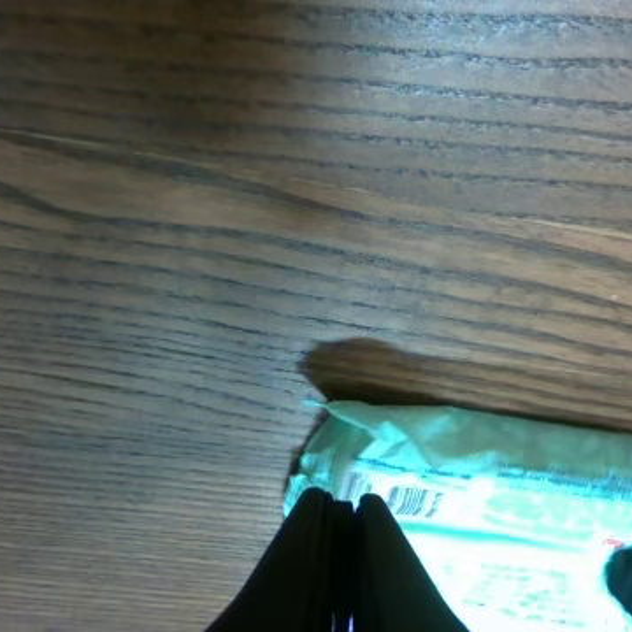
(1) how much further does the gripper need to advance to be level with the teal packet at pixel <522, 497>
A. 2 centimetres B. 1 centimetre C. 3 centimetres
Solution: C
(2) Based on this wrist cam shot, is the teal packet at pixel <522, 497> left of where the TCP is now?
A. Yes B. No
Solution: B
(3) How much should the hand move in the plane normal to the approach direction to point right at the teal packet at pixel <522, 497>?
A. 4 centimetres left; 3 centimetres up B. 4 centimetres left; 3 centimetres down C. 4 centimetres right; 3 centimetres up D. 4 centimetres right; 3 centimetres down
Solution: D
